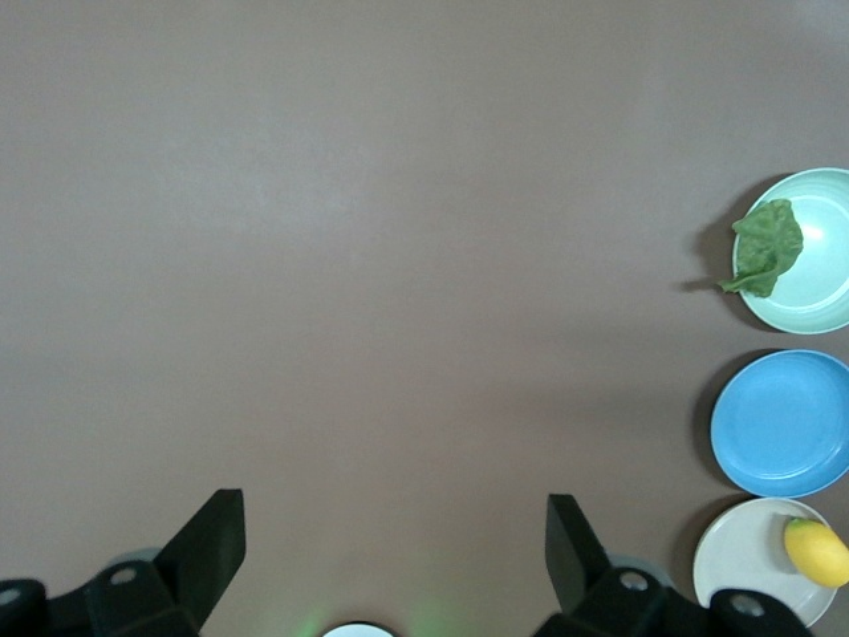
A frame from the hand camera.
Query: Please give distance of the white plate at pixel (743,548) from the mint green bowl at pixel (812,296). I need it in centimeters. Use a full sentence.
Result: The direct distance between the white plate at pixel (743,548) and the mint green bowl at pixel (812,296) works out to 34.8 cm.
